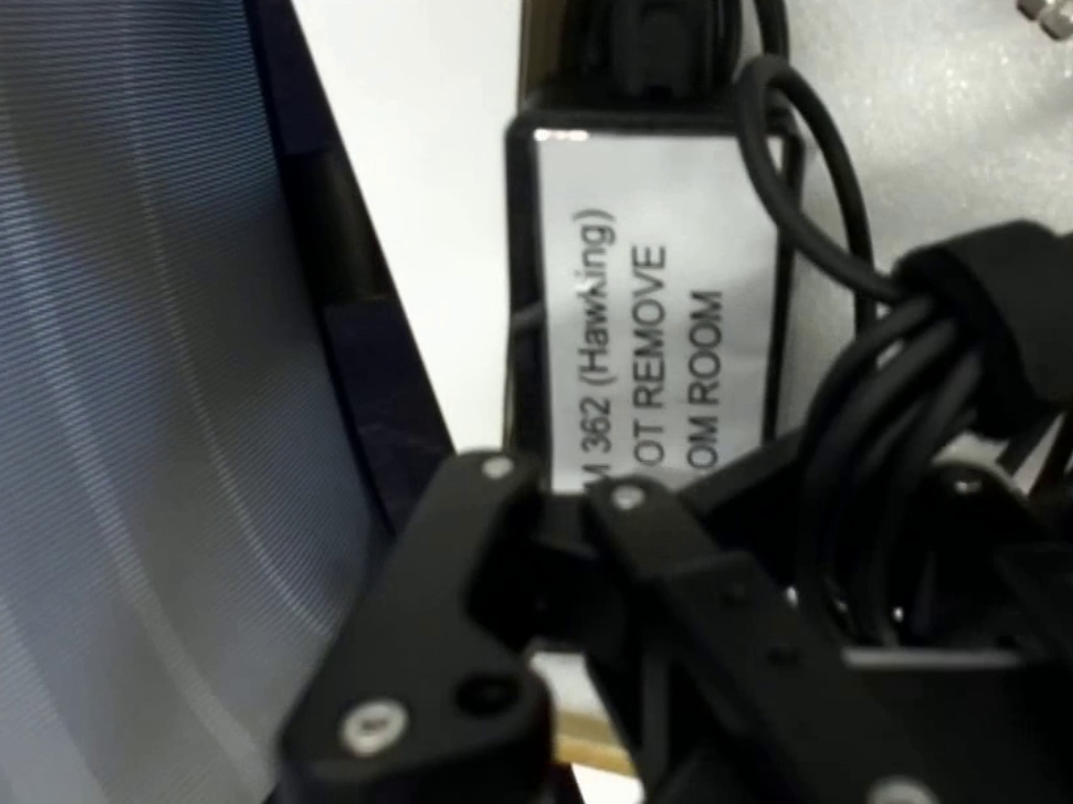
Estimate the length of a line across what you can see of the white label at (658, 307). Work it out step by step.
Physical size ≈ 3.7 cm
Opposite edges: (546, 312), (773, 302)
Size in the image = √((773 − 546)² + (312 − 302)²) = 227 px
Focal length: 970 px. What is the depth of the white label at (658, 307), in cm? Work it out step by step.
Depth = focal length × physical size / size in the image = 970 × 3.7 / 227 = 15.8 cm
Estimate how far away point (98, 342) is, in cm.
37.7
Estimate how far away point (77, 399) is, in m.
0.367
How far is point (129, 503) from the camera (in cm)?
38.4
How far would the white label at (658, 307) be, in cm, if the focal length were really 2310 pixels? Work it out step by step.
Depth = focal length × physical size / size in the image = 2310 × 3.7 / 227 = 37.7 cm
